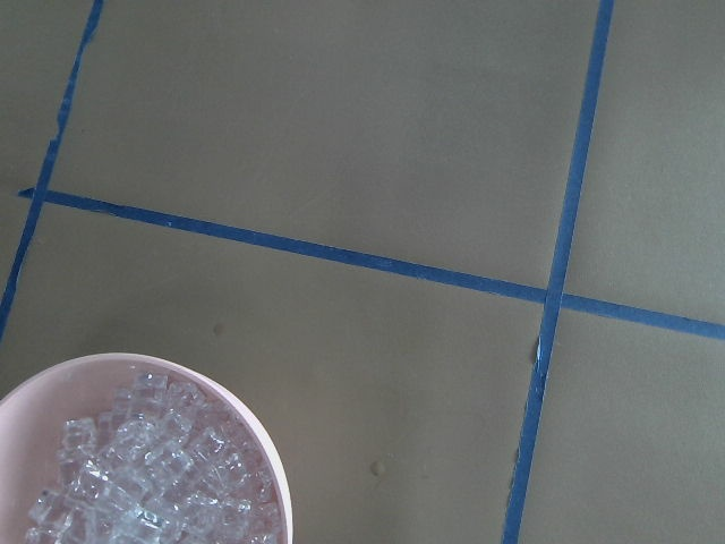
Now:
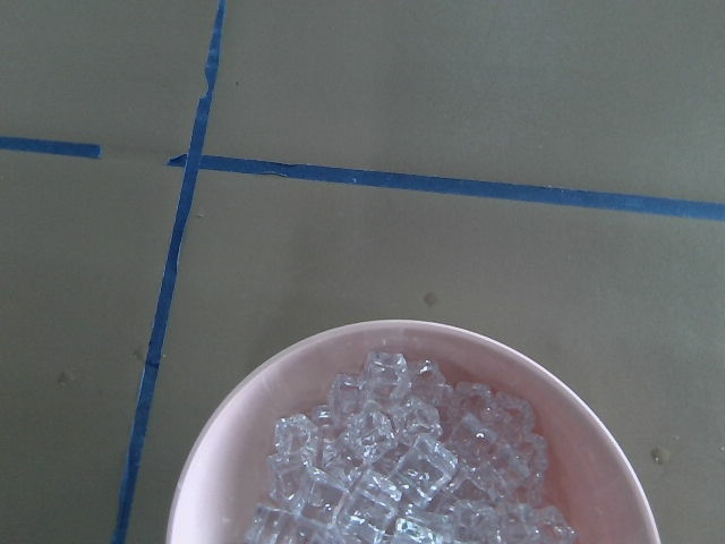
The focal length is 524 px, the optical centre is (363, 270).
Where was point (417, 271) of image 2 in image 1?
[210, 305]
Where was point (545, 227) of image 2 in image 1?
[315, 278]
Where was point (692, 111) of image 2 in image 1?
[439, 194]
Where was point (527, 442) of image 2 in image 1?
[252, 452]
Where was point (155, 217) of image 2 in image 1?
[3, 239]
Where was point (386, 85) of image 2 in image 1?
[205, 146]
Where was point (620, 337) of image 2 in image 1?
[360, 372]
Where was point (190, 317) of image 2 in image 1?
[23, 328]
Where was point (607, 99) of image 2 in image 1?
[376, 177]
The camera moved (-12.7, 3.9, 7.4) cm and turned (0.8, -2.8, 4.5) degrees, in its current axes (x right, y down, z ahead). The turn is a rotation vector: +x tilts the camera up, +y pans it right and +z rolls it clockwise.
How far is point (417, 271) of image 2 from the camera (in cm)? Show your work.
Match in image 1: (210, 305)
Lens distortion: small
Corrected for the turn = (210, 305) rotated by (-0.8, 2.8, -4.5) degrees = (241, 323)
Disparity in x = 241 - 417 = -176 px
Pixels from centre = 241 - 363 = -122 px
Depth = (focal length · move right - pixels from centre · move ahead) / disparity = (524 · (-12.7) - (-122) · 7.4) / (-176) = (-6654.8 - (-902.8)) / (-176) = -5752 / (-176) = 32.7 cm
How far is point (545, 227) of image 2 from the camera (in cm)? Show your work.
Match in image 1: (315, 278)
Lens distortion: small
Corrected for the turn = (315, 278) rotated by (-0.8, 2.8, -4.5) degrees = (342, 288)
Disparity in x = 342 - 545 = -203 px
Pixels from centre = 342 - 363 = -21 px
Depth = (focal length · move right - pixels from centre · move ahead) / disparity = (524 · (-12.7) - (-21) · 7.4) / (-203) = (-6654.8 - (-155.4)) / (-203) = -6499.4 / (-203) = 32.0 cm
